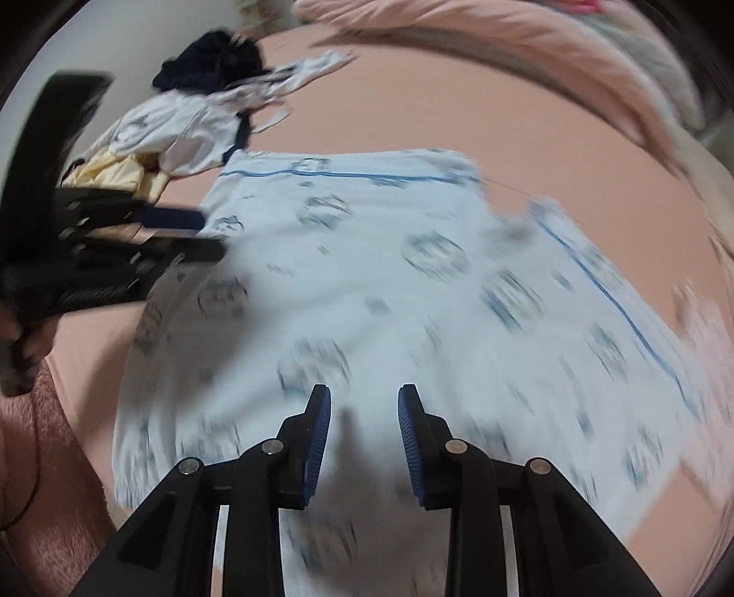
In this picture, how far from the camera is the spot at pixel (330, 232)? 19.4 cm.
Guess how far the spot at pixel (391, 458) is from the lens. 13.5 cm.
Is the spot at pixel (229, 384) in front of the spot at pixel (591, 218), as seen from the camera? Yes.
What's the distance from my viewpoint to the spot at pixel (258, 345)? 16.5 cm.
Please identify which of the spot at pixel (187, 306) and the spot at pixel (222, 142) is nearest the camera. The spot at pixel (187, 306).
